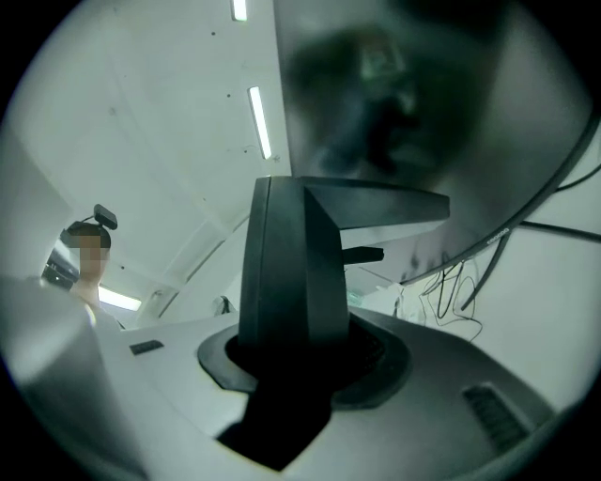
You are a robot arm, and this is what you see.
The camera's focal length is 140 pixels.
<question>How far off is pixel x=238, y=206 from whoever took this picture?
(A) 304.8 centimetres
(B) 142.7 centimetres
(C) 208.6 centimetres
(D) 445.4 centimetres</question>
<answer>(A)</answer>
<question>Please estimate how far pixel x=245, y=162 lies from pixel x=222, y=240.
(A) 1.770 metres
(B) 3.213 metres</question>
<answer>(A)</answer>
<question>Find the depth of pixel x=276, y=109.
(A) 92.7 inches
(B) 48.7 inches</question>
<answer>(A)</answer>
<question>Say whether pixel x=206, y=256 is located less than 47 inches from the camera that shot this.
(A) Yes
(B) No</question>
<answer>(B)</answer>
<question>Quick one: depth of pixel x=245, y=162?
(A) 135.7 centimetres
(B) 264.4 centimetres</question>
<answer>(B)</answer>
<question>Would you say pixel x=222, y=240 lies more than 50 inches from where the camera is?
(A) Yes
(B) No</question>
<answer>(A)</answer>
